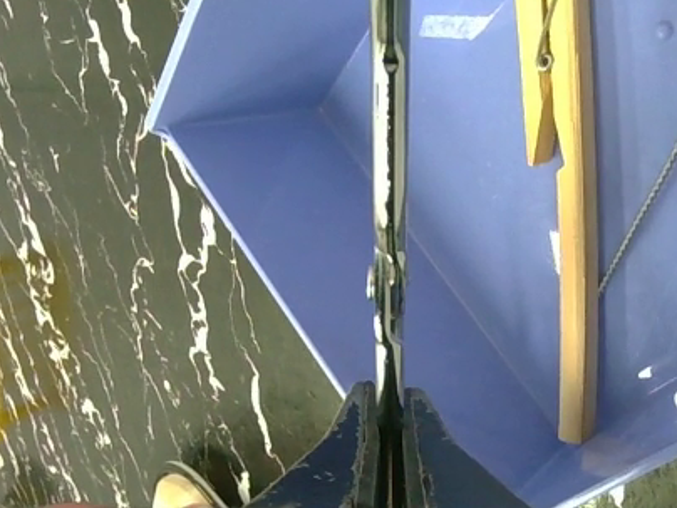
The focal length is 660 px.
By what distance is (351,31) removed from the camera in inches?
9.25

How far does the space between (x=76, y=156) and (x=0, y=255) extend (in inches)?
7.40

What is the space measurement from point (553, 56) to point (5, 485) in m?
0.79

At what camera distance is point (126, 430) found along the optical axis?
48.6cm

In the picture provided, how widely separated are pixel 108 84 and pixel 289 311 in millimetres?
238

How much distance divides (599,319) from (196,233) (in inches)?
8.76

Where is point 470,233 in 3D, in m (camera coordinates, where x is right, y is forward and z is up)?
(0.046, 0.229, 0.007)

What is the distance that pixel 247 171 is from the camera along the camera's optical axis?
226mm

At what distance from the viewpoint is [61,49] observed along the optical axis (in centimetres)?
40.4

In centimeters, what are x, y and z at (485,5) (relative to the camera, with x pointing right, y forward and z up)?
(4.6, 20.6, 7.6)

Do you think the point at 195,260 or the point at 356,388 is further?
the point at 195,260

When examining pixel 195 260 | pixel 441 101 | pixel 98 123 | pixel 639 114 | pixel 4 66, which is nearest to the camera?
pixel 639 114

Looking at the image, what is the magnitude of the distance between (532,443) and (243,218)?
119 mm

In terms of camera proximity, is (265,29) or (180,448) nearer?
(265,29)

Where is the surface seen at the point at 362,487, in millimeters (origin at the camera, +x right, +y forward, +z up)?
(3, 85, -31)

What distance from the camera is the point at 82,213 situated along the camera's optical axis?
0.44m

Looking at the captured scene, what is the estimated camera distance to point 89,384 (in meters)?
0.51

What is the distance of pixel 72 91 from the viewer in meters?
0.41

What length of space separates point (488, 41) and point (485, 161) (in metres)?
0.04

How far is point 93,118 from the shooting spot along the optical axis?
40.0 cm

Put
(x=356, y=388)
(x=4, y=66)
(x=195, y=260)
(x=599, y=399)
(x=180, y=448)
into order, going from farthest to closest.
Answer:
(x=4, y=66) > (x=180, y=448) > (x=195, y=260) > (x=599, y=399) > (x=356, y=388)

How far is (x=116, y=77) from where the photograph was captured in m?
0.37
